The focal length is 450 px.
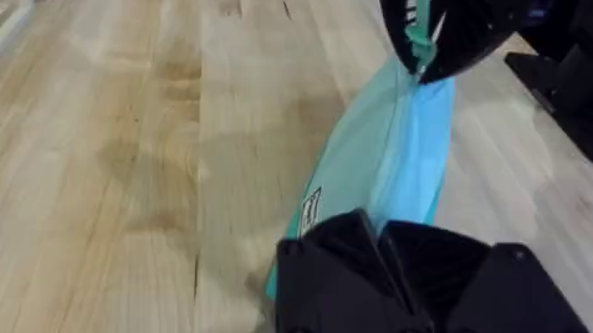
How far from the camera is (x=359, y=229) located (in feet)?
0.492

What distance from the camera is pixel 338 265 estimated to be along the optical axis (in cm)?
13.1

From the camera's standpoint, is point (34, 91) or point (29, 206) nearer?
point (29, 206)

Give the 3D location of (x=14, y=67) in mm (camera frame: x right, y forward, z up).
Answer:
(-243, 381, 85)

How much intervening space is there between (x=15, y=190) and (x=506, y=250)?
11.39 inches

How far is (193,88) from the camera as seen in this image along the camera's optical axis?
0.413 meters

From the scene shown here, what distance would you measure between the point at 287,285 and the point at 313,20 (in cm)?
49.8

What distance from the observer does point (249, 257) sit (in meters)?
0.290

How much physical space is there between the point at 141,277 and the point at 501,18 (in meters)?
0.230

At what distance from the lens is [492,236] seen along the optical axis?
0.355 meters

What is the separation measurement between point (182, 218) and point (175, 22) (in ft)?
0.915

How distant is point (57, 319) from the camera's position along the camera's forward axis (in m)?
0.233

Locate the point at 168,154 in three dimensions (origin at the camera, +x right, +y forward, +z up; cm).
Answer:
(-9.8, 34.3, 0.9)

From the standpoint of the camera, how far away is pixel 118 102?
14.82 inches

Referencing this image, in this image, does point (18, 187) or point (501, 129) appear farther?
point (501, 129)

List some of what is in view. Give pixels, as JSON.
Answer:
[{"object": "bag", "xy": [381, 160]}]

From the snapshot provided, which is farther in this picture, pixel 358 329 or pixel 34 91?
pixel 34 91

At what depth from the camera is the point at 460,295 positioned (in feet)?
0.393
